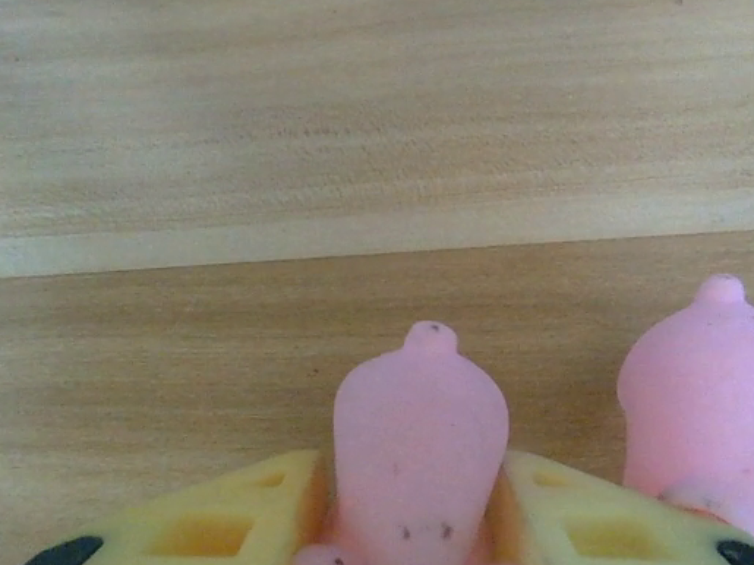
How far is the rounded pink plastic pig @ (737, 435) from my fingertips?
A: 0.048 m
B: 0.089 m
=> A
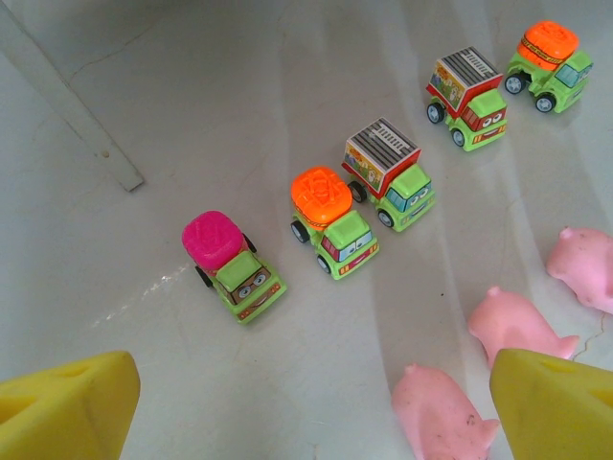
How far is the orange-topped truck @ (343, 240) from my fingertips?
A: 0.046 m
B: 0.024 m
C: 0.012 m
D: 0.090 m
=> D
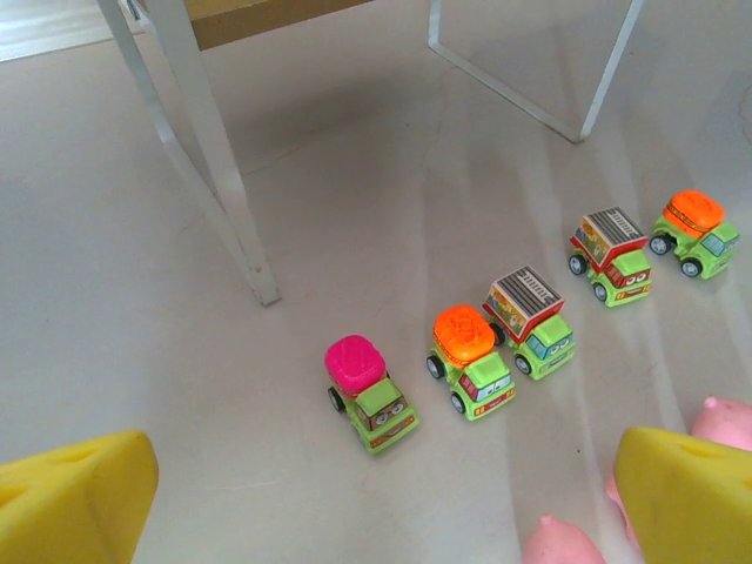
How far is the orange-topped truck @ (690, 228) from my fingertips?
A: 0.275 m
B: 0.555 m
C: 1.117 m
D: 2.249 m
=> A
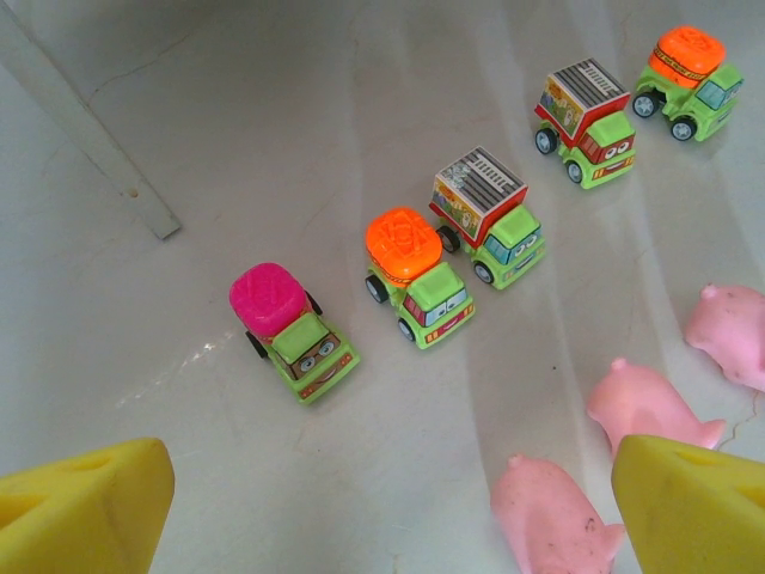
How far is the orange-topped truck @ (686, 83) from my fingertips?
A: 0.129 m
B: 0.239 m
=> B
